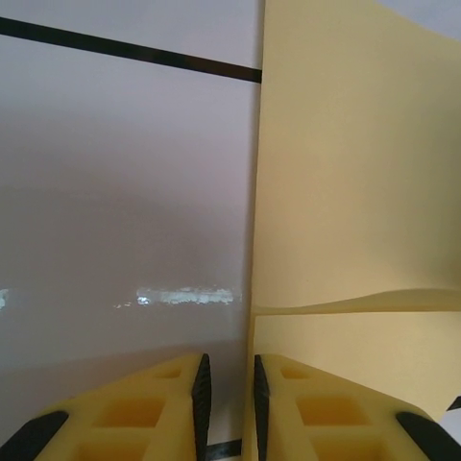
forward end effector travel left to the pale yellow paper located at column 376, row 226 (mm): 39
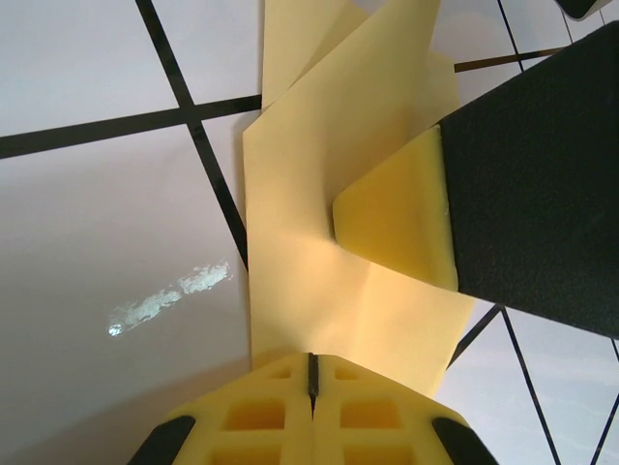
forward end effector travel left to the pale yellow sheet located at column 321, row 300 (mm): 18
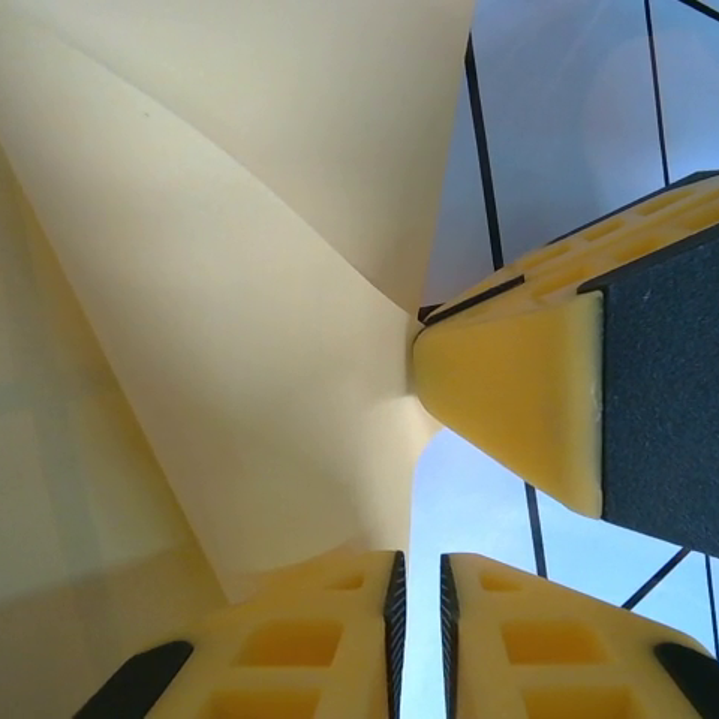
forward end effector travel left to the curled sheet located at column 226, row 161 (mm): 29
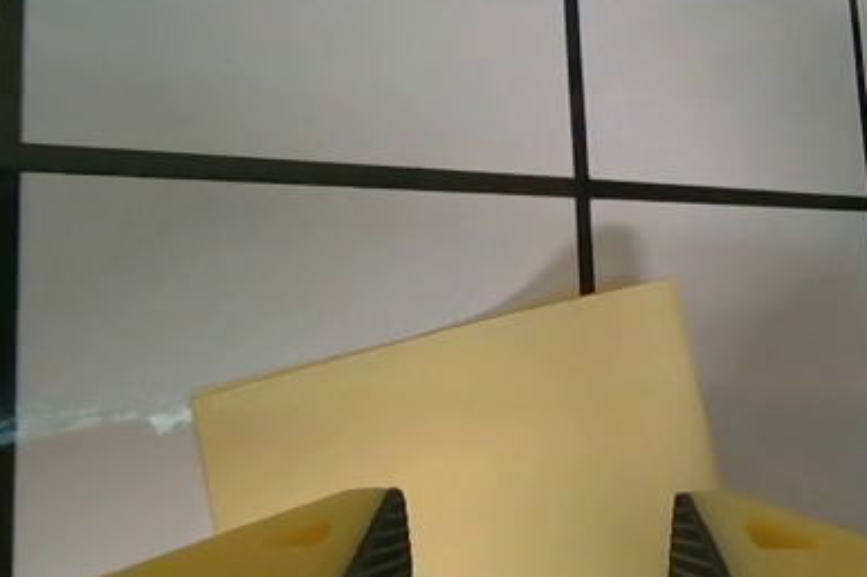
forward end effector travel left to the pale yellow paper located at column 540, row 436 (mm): 58
